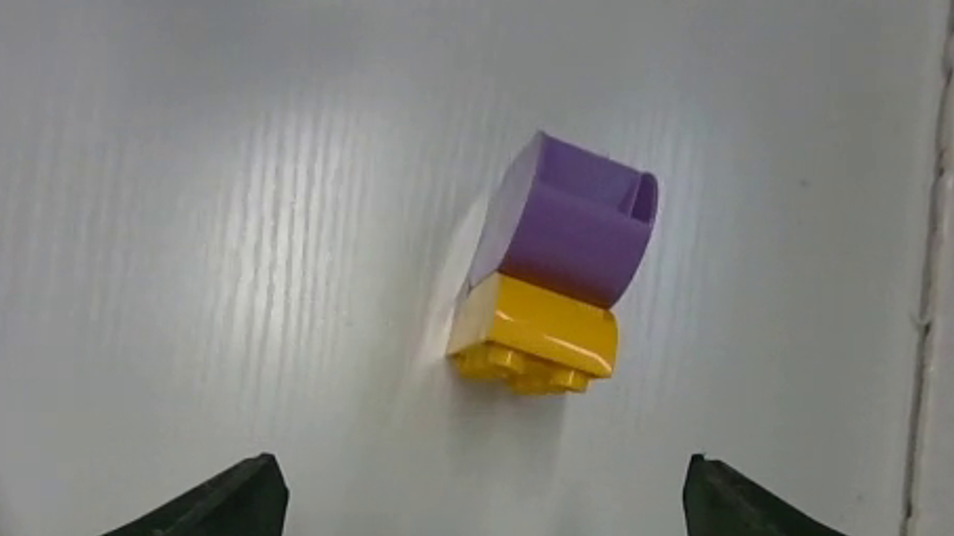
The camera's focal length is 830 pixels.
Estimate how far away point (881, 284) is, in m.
0.28
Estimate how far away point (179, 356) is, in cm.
22.8
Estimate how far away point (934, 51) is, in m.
0.29
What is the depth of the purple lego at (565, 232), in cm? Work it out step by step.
True size ≈ 3.6 cm
Edge pixels: (550, 288), (588, 152)
Size in the image = √((588 - 550)² + (288 - 152)²) = 141 px
Distance = focal length · true size / size in the image = 830 · 3.6 / 141 = 21.2 cm
